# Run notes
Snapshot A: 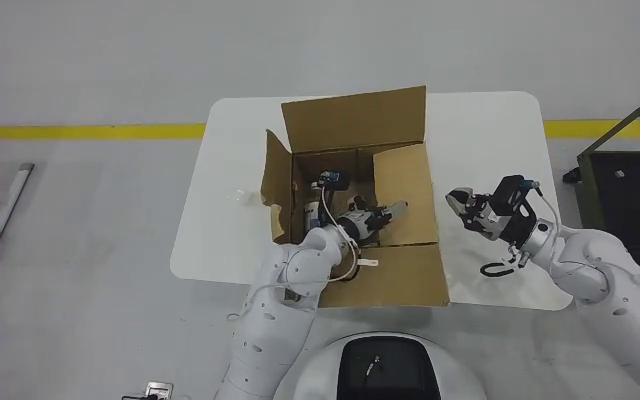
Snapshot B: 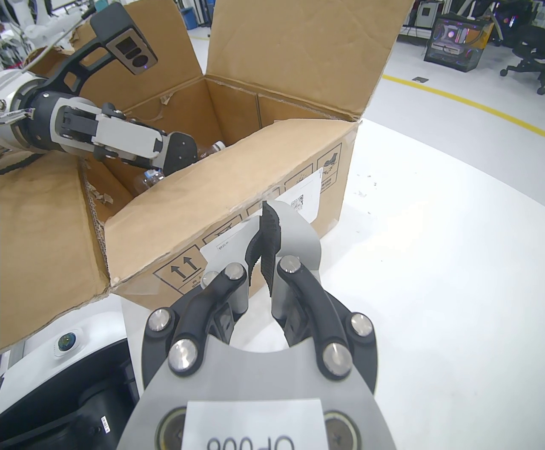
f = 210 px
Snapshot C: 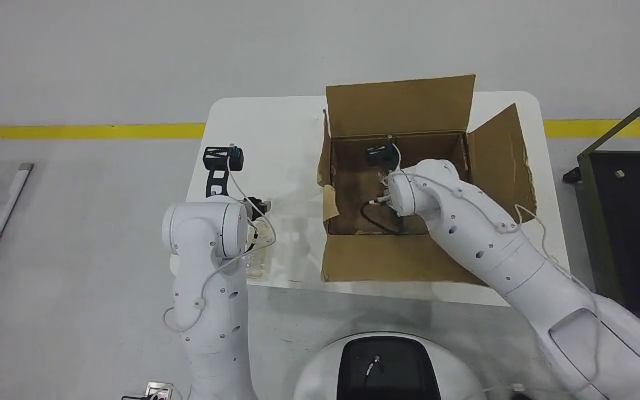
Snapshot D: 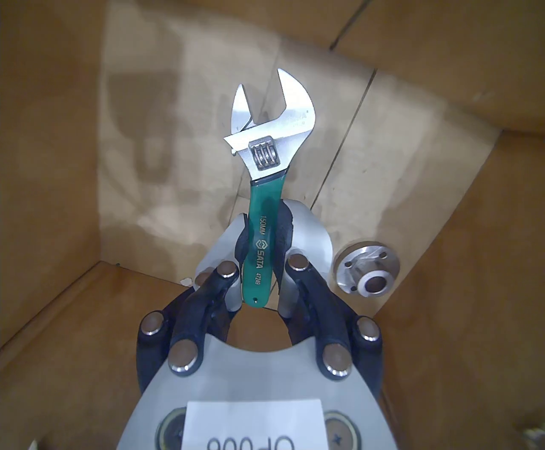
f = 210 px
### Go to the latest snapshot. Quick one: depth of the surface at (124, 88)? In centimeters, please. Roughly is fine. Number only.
13

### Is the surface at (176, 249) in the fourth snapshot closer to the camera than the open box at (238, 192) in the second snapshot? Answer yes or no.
No

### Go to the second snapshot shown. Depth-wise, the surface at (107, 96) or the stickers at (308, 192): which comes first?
stickers at (308, 192)

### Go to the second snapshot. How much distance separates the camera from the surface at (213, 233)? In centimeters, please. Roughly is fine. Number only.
14

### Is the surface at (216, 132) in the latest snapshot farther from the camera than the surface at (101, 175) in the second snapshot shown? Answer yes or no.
No

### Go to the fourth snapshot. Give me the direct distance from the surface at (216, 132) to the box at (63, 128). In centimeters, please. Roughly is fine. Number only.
9

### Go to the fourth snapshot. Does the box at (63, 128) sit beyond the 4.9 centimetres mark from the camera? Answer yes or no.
Yes

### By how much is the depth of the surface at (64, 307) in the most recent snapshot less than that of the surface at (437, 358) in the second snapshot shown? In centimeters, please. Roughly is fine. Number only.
4

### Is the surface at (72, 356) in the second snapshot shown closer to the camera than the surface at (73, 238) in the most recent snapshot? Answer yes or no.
No

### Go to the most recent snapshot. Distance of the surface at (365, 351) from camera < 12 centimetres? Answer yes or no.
Yes

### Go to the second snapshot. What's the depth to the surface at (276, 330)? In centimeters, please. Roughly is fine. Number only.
24

